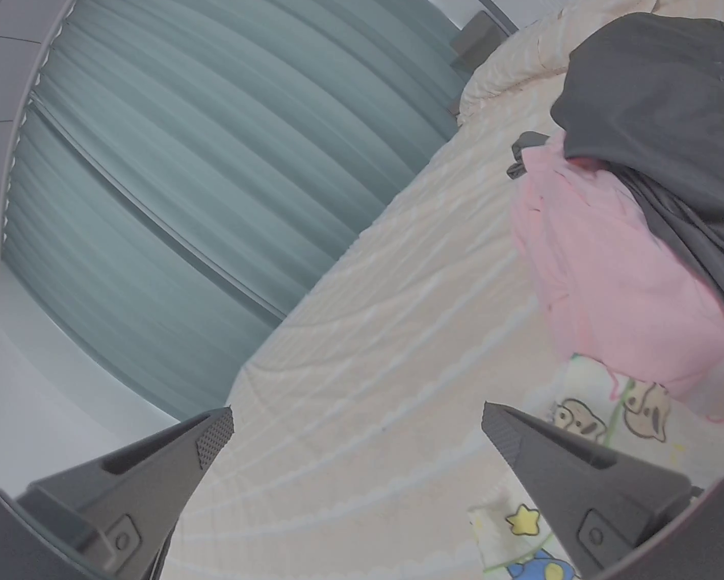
In three-dimensional space, how far apart are pixel (259, 287) and pixel (154, 454), in centimeters? A rough figure will do. 141 centimetres
camera to pixel (453, 56) longer than camera to pixel (154, 454)? True or false? True
With pixel (253, 64) as zero, what's the depth of pixel (259, 287), in centimeters? A rough figure will do. 46 centimetres
